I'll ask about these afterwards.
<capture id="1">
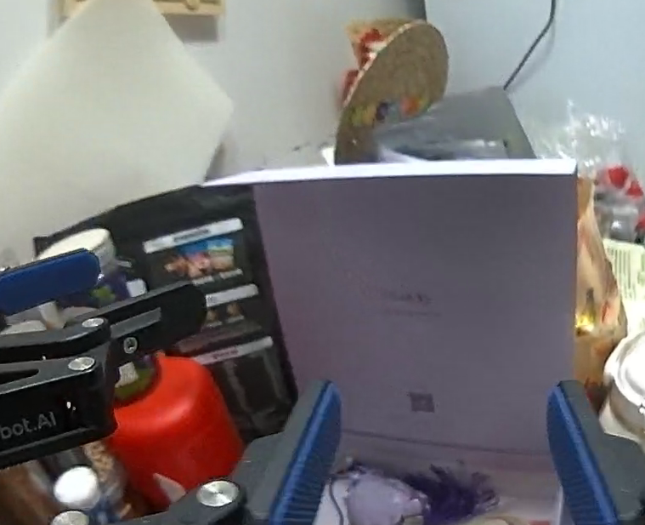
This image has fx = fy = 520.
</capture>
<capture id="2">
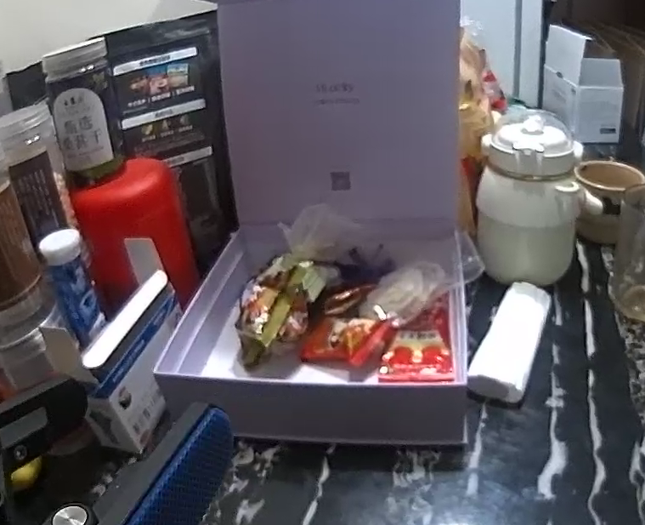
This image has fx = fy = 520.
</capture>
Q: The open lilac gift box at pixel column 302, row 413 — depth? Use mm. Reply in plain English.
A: About 347 mm from the camera.
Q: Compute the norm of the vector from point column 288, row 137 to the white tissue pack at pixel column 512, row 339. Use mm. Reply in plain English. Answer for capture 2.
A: Looks like 273 mm.
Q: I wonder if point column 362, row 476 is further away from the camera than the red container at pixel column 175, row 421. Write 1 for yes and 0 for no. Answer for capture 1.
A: 1
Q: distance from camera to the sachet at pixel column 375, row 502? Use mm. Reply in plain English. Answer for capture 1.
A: It's roughly 378 mm from the lens.
